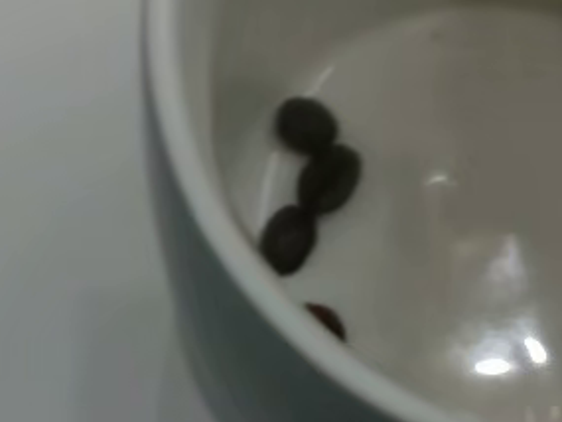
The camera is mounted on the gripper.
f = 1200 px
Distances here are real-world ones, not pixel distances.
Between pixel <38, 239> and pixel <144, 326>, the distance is 26 mm.
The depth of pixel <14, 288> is 209 mm.
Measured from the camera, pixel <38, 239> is 211 mm away.
